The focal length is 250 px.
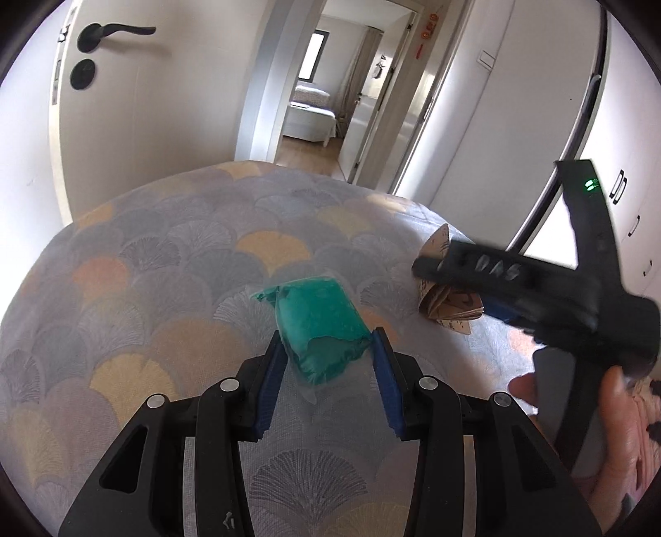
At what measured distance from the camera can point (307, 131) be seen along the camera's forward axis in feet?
10.378

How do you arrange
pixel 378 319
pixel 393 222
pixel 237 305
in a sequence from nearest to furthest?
1. pixel 237 305
2. pixel 378 319
3. pixel 393 222

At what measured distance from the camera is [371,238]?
24.1 centimetres

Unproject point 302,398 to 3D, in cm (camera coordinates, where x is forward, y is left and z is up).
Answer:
(12.3, 1.5, -6.6)

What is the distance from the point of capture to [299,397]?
0.406ft

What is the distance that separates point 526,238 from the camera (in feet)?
1.766

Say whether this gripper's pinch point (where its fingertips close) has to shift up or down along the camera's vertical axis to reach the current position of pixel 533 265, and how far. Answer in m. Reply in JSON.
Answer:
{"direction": "up", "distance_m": 0.038}

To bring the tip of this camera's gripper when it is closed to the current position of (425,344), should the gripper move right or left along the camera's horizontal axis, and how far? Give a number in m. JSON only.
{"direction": "right", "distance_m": 0.068}

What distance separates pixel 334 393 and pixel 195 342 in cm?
8.2

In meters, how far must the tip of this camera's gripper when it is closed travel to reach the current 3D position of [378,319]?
0.054

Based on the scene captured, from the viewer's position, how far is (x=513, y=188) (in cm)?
59.1

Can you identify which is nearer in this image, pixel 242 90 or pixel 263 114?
pixel 242 90

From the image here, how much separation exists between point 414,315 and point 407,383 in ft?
0.378

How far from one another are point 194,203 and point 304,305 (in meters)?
0.170

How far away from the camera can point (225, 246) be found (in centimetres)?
18.0

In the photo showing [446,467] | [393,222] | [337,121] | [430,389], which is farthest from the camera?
[337,121]

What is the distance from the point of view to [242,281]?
163 millimetres

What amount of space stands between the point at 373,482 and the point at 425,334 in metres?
0.110

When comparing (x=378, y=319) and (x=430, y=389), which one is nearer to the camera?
(x=430, y=389)

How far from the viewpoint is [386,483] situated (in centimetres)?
9.7

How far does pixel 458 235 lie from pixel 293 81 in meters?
2.107

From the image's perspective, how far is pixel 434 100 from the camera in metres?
0.780

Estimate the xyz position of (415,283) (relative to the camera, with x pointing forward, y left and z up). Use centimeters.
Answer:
(21.1, -7.4, -0.8)

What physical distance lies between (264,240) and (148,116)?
48.4 cm

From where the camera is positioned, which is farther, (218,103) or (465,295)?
(218,103)

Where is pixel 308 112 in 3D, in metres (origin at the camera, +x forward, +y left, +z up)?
(2.993, 0.300, 2.223)

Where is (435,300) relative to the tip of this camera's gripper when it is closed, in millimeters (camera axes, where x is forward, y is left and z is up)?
(51, -80, 14)
